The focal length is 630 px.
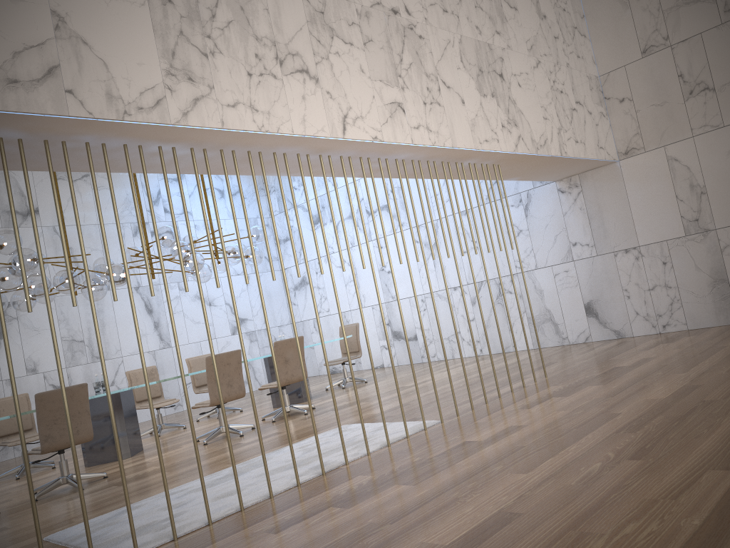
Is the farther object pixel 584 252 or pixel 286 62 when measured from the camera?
pixel 584 252

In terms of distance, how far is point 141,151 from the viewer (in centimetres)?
409

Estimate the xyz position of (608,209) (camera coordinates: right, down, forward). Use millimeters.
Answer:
(3530, -935, 9166)

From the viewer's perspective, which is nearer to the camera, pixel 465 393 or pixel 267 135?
pixel 267 135

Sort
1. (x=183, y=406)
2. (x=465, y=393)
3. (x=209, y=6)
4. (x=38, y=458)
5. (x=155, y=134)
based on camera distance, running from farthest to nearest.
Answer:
(x=183, y=406) → (x=38, y=458) → (x=465, y=393) → (x=209, y=6) → (x=155, y=134)

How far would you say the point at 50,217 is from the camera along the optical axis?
11169 millimetres

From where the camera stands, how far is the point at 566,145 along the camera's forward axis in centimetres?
789

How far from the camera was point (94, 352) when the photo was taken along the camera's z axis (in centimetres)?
1125

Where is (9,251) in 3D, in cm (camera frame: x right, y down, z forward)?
(-379, -24, 674)

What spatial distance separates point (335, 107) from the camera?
5.06 meters

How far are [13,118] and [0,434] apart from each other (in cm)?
613

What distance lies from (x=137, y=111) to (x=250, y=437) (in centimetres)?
439

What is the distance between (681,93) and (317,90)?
5.75m

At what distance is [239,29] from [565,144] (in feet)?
15.7

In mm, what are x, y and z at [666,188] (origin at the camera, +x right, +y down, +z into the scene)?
(4101, -1157, 8587)

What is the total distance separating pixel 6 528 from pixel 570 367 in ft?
19.1

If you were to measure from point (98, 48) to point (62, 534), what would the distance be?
328cm

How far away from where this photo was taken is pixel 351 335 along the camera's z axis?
32.2 ft

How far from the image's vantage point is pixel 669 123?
27.8 feet

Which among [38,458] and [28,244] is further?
[28,244]

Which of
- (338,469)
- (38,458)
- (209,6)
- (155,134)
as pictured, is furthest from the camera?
(38,458)

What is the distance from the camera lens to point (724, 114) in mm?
8026

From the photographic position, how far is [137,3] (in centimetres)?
397
